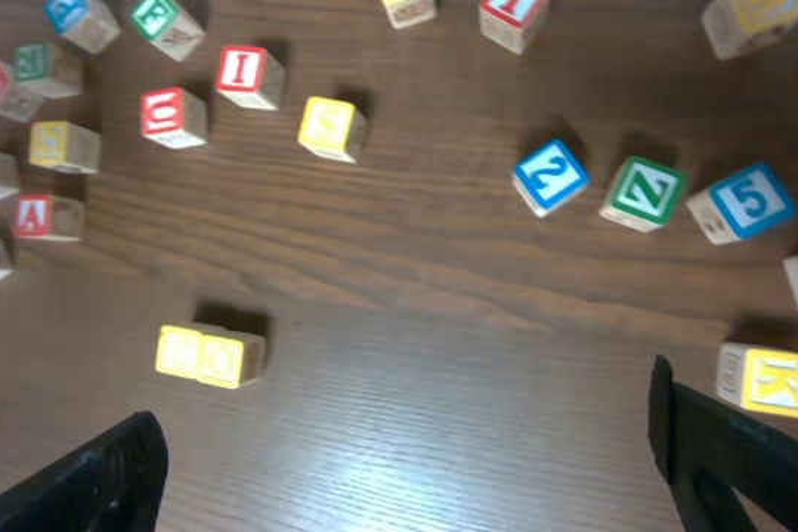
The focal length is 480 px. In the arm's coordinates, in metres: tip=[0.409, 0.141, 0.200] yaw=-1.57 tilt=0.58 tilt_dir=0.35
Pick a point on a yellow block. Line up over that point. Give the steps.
Yellow block: pixel (779, 382)
Going straight down, the gripper lands at: (467, 358)
Gap right in the picture ≈ 0.154 m
Gap up in the picture ≈ -0.006 m
Picture right, in the arm's axes = (cos(yaw), sin(yaw)) = (cos(-1.57), sin(-1.57)) = (0.001, -1.000)
Picture up, in the arm's axes = (-sin(yaw), cos(yaw)) = (1.000, 0.001)
Move = gap right × picture right + gap up × picture up = 0.154 × (0.001, -1.000) + (-0.006) × (1.000, 0.001) = (-0.006, -0.154) m
New position = tip + move = (0.409, 0.141) + (-0.006, -0.154) = (0.403, -0.013) m
Length of the move = √((-0.006)² + (-0.154)²) = 0.154 m
Lined up before the move (within 0.02 m)? 0.154 ≥ 0.02, so no
